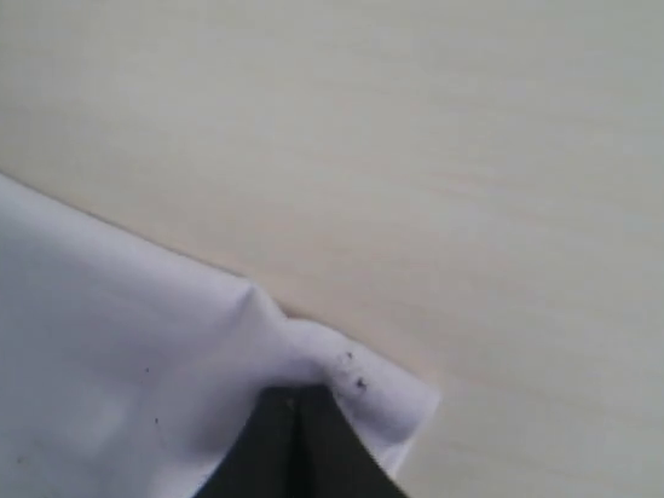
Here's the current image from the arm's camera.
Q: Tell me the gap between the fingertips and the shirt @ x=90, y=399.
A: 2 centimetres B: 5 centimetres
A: B: 5 centimetres
